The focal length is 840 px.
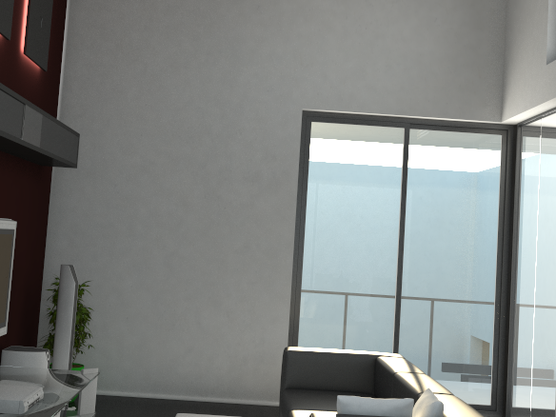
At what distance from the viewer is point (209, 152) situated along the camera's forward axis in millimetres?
7735

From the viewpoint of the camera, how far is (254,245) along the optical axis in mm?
7720

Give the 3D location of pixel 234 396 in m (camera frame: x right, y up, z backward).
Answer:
(-0.39, -1.68, -7.66)

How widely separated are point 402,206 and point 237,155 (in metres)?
1.60

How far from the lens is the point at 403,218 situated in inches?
311

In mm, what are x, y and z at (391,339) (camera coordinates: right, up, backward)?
(1042, -1197, -7841)

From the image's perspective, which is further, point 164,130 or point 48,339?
point 164,130

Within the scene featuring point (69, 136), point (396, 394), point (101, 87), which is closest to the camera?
point (396, 394)

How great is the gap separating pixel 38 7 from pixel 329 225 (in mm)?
3219

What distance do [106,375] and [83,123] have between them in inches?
90.3

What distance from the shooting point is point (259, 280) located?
771 cm

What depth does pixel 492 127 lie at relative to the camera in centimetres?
795

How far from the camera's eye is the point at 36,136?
5820mm

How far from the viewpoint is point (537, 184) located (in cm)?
728

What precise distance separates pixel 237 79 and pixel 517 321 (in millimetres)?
3330

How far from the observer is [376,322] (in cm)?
784

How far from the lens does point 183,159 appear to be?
25.3ft

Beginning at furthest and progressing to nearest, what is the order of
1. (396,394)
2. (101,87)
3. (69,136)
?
(101,87) > (69,136) > (396,394)

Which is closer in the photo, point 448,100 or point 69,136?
point 69,136

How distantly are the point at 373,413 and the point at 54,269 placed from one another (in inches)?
170

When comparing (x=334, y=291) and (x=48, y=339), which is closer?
(x=48, y=339)

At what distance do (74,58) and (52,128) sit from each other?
1.65 metres

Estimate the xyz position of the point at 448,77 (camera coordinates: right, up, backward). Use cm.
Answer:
(159, 122, -785)
